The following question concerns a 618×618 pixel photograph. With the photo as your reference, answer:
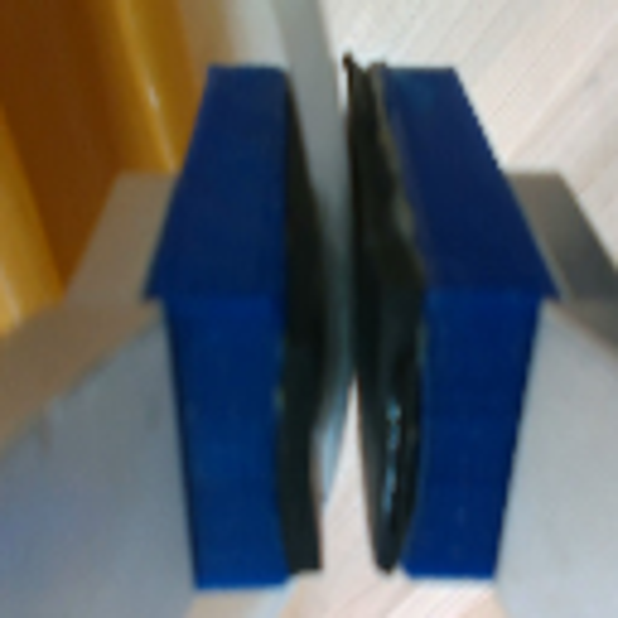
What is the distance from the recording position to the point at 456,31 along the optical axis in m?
0.267

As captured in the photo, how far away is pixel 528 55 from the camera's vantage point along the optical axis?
26.9 cm

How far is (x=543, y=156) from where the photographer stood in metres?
0.286

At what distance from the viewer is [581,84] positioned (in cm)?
27.2

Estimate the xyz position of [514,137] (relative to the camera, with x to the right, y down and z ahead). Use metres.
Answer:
(0.096, -0.060, 0.283)

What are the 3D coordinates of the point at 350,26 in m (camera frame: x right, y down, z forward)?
(0.018, -0.093, 0.265)

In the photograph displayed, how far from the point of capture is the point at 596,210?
0.294m

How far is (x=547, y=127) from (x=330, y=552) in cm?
22.0

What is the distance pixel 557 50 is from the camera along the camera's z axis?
268mm

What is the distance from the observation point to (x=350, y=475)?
0.351 meters

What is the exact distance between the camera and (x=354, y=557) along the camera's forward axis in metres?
0.375

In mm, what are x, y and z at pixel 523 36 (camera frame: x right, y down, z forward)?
(95, -90, 267)

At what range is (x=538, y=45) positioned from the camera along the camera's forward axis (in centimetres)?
26.8
